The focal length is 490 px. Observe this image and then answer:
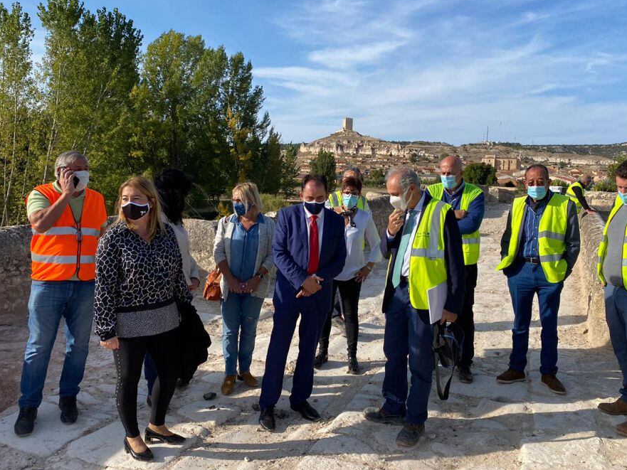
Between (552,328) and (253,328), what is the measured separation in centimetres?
240

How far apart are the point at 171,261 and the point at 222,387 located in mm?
1444

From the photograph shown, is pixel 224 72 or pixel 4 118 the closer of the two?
pixel 4 118

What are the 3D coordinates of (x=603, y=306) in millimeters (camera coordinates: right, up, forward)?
(2885, -708, 4748)

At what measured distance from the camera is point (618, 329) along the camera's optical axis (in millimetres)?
3445

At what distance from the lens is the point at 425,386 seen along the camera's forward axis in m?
3.14

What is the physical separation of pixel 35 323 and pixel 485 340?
4125 mm

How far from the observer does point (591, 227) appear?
6.51 m

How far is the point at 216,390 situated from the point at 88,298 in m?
1.22

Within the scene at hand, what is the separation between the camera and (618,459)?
9.15ft

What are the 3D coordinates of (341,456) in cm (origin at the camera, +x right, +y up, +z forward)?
(17, -131, 294)

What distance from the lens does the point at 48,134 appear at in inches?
813

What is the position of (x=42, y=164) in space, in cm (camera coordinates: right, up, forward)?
(-1091, 286, 2009)

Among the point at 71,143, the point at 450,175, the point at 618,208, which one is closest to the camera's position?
the point at 618,208

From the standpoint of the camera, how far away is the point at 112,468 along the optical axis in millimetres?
2866

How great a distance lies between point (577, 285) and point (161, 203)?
22.5 feet

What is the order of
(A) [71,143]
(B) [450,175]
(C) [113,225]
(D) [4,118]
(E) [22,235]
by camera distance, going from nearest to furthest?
(C) [113,225] < (B) [450,175] < (E) [22,235] < (D) [4,118] < (A) [71,143]

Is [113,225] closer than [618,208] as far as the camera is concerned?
Yes

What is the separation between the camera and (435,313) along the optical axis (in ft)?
10.0

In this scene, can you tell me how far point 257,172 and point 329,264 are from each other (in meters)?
32.9

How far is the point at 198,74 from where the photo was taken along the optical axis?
33.2m

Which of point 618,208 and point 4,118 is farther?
point 4,118

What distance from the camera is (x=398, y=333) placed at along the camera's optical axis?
328 cm
